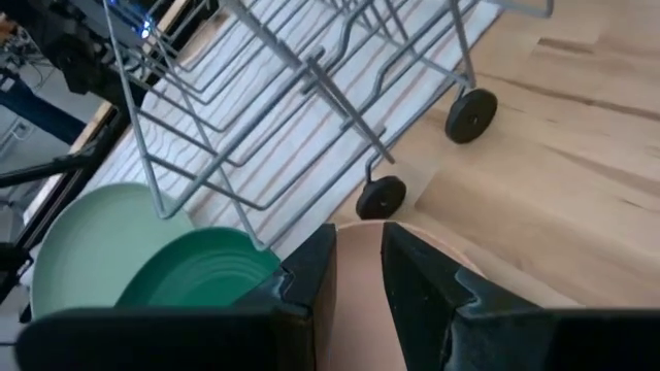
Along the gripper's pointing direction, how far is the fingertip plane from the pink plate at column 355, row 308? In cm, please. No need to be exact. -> 12 centimeters or so.
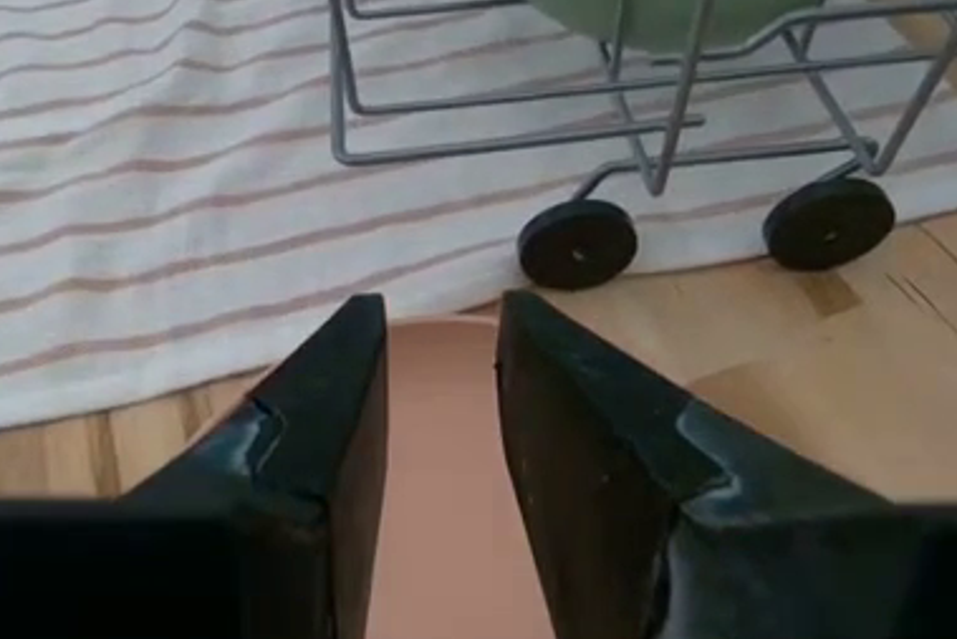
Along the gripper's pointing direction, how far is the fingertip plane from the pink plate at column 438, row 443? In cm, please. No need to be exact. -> 15 centimeters or so.
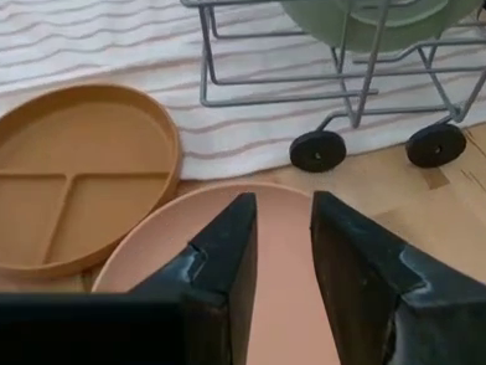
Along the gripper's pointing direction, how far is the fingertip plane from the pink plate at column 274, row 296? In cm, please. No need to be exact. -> 13 centimeters or so.
